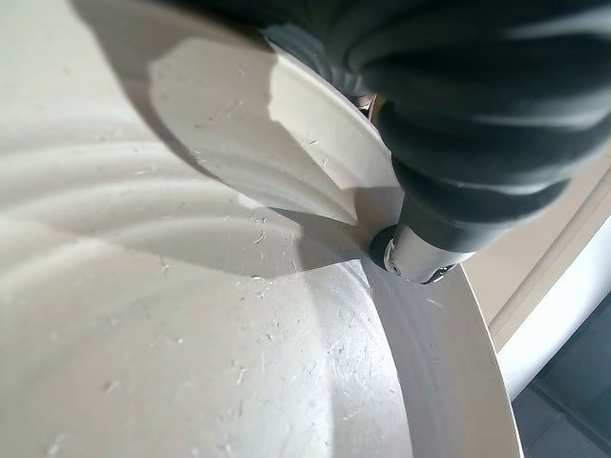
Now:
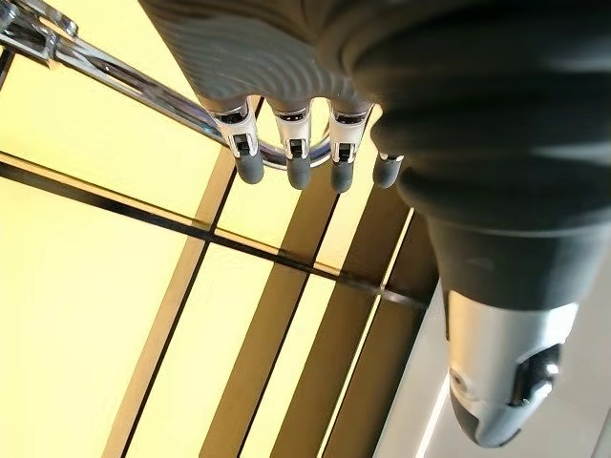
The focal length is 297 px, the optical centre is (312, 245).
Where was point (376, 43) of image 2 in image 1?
on the gripper
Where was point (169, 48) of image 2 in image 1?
moved
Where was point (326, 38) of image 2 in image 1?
on the gripper
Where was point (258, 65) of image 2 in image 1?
moved
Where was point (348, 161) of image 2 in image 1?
moved
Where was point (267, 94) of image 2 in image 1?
moved
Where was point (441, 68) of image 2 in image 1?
on the gripper
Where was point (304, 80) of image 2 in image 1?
moved
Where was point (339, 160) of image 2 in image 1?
moved
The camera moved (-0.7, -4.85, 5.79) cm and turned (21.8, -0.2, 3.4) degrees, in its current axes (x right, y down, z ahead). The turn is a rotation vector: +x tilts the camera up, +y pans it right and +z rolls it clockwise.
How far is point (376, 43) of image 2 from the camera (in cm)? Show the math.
Match in image 1: it moves with the camera, so can't triangulate
Depth ≈ 4.7 cm
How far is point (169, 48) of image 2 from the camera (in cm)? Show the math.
Match in image 1: it moved, so can't triangulate
Depth ≈ 7.1 cm
